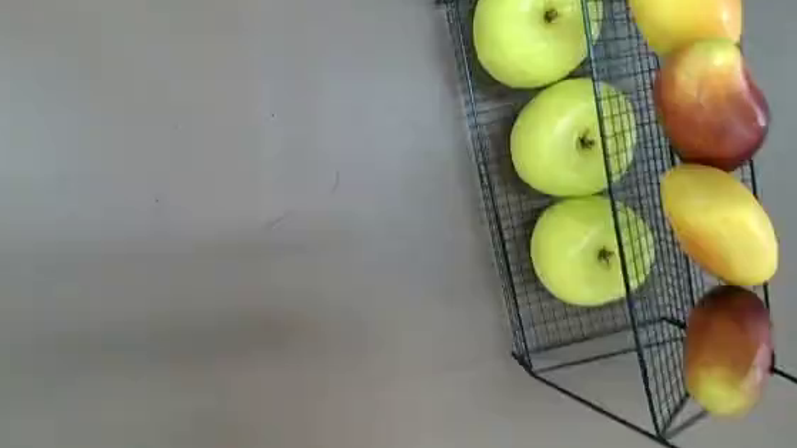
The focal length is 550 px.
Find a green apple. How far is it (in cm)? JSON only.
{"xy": [528, 20], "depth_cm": 46.8}
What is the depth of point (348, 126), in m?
0.580
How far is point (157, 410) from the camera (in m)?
0.627
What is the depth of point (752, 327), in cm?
40.5
